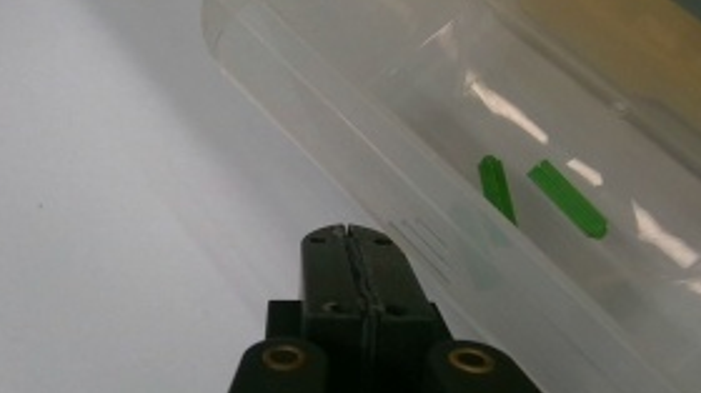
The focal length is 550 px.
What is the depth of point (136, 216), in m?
0.20
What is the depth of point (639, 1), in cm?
15.9
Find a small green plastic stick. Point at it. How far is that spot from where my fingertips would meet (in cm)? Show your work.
Where the fingertips would meet: at (332, 259), depth ~ 11.2 cm
Small green plastic stick: at (564, 196), depth ~ 16.9 cm
Forward = object depth - fingertip depth = 16.9 - 11.2 = 5.7 cm
Right of the fingertips ~ 7.7 cm
Down from the fingertips ~ -1.6 cm
Distance = sqrt(forward**2 + right**2 + down**2) = sqrt(5.7**2 + 7.7**2 + (-1.6)**2) = 9.7 cm
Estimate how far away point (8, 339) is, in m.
0.20
